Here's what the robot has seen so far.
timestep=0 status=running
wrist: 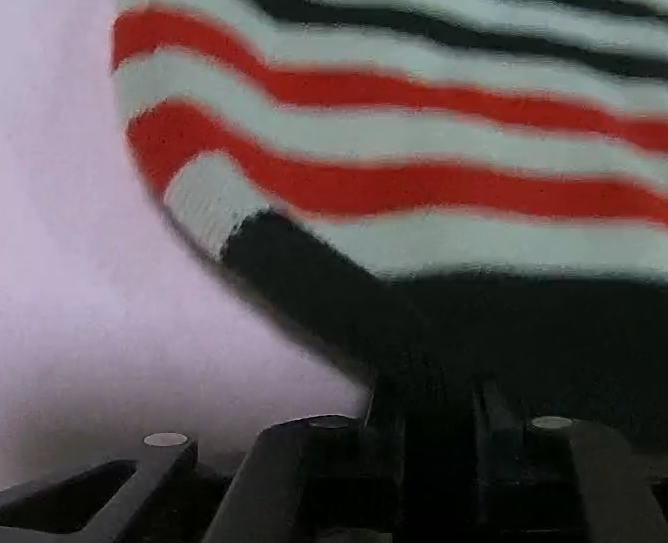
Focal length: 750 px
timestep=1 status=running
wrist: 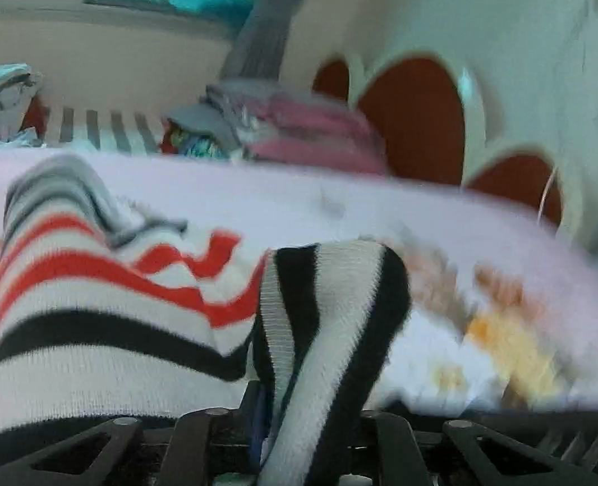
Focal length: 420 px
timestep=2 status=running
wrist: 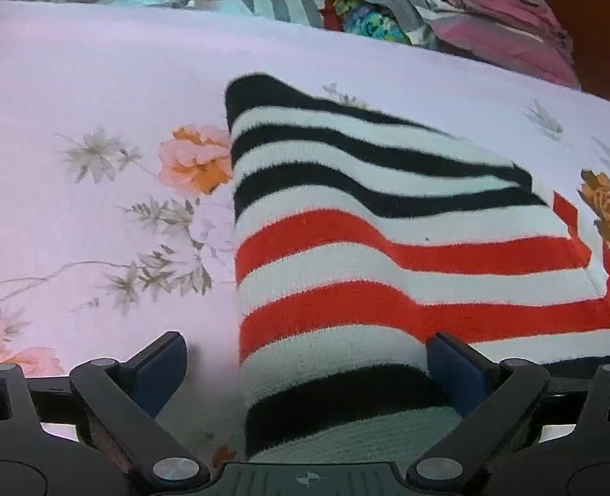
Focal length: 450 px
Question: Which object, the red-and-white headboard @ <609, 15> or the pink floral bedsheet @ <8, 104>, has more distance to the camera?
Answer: The red-and-white headboard

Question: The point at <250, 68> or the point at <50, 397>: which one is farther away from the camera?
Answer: The point at <250, 68>

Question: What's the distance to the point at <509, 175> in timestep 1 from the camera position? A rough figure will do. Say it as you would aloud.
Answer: One hundred ten centimetres

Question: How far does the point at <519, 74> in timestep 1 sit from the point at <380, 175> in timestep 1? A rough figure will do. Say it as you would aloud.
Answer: Fifty-nine centimetres

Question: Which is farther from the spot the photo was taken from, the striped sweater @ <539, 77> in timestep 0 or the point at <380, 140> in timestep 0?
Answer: The striped sweater @ <539, 77> in timestep 0

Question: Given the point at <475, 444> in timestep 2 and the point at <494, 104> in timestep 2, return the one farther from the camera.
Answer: The point at <494, 104> in timestep 2

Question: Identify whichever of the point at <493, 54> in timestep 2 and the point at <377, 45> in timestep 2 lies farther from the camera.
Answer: The point at <493, 54> in timestep 2

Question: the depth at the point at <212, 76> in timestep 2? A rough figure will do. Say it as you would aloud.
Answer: Thirty-four centimetres

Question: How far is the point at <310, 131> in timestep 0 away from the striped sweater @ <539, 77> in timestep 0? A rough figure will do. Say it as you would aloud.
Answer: Nine centimetres

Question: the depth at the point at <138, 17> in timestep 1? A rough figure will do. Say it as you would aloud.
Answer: One hundred forty-nine centimetres

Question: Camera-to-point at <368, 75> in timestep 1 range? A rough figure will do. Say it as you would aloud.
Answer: One hundred sixty-four centimetres

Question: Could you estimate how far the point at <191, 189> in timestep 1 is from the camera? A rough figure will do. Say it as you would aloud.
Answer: Forty-eight centimetres

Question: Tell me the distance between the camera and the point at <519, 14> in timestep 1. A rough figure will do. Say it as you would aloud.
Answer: One hundred twelve centimetres

